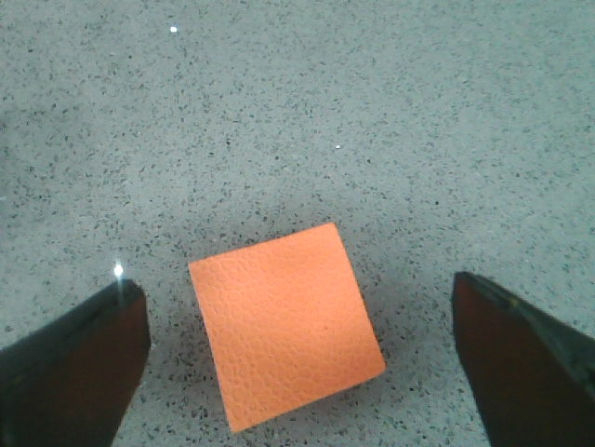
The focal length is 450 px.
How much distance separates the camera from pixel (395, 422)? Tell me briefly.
Maybe 21.4 cm.

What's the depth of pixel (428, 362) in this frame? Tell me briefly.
It's roughly 22.7 cm from the lens.

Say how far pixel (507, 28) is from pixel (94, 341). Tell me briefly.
Straight line: 34.7 cm.

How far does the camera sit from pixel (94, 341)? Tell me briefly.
About 8.1 cm from the camera.

